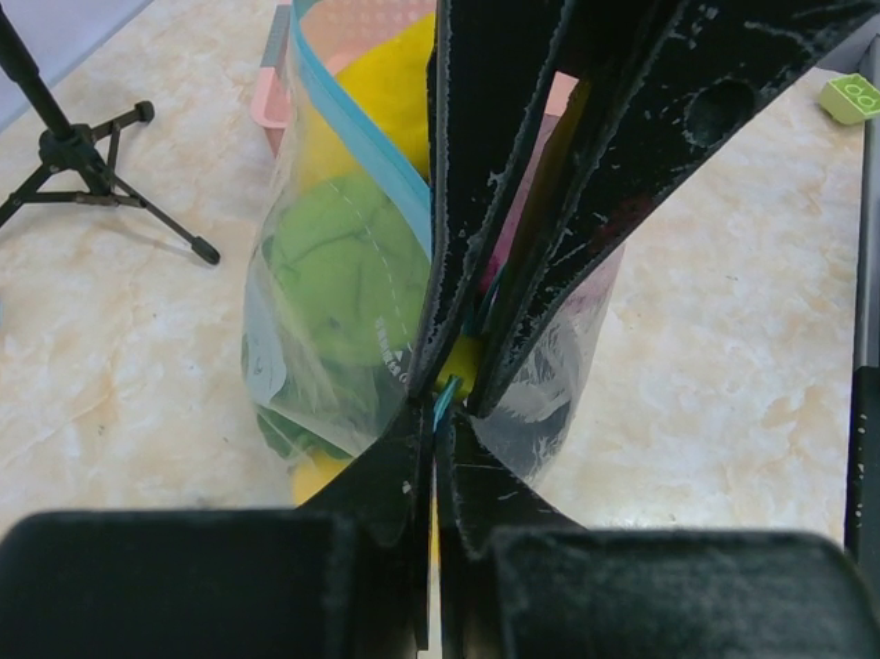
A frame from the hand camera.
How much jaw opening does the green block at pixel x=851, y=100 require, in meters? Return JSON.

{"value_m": 0.048}

